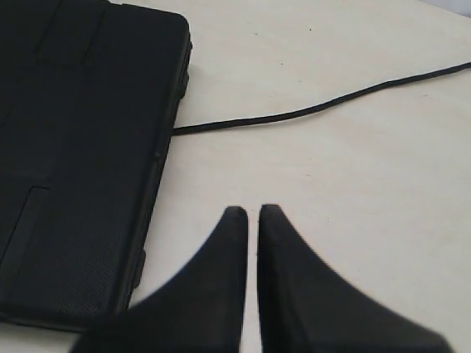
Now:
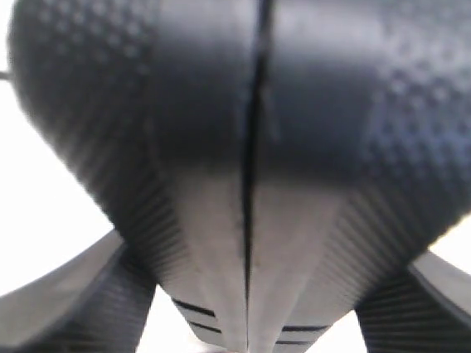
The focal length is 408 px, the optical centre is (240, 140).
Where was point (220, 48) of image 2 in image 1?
out of view
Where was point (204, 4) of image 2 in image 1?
out of view
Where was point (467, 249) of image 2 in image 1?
[278, 170]
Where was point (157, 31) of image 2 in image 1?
out of view
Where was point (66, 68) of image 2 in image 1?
out of view
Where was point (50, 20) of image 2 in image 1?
out of view
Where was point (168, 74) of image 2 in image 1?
out of view
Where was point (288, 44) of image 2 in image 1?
out of view
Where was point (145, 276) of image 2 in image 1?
on the gripper
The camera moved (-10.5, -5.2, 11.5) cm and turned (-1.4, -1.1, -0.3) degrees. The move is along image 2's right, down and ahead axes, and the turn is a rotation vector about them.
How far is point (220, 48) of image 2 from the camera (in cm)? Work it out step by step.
In image 1: out of view, so can't triangulate
Estimated depth ≈ 4.5 cm
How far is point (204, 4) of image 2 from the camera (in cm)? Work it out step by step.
In image 1: out of view, so can't triangulate
Estimated depth ≈ 4.4 cm
